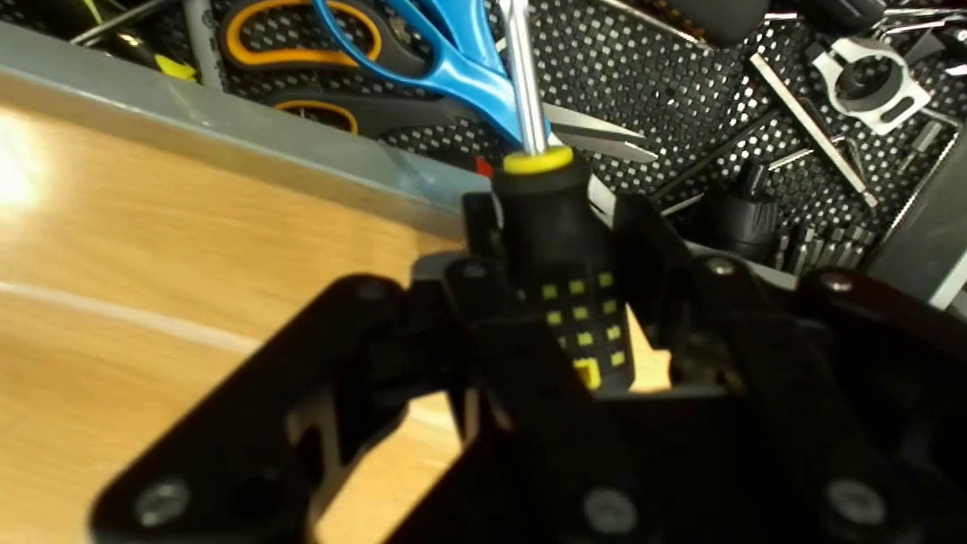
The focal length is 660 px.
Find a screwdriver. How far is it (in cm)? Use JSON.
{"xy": [557, 244], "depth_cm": 14.7}
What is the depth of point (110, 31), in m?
0.259
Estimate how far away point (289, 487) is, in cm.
7.6
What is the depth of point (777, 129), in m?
0.301
